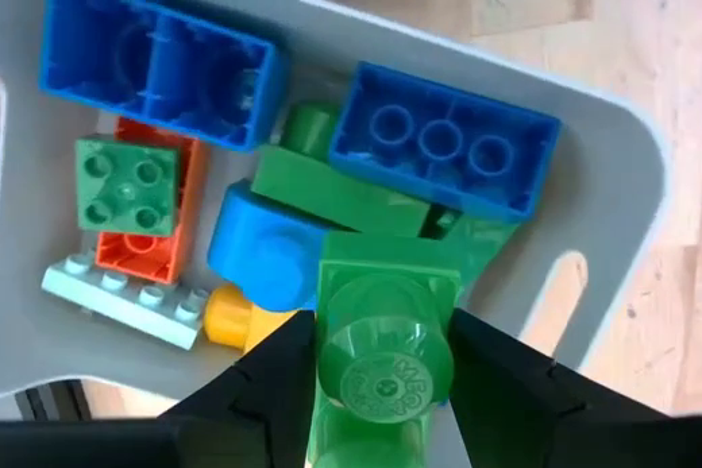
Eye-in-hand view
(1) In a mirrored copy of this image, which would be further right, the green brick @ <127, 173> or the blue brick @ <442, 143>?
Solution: the green brick
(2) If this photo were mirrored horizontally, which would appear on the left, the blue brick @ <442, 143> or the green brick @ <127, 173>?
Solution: the blue brick
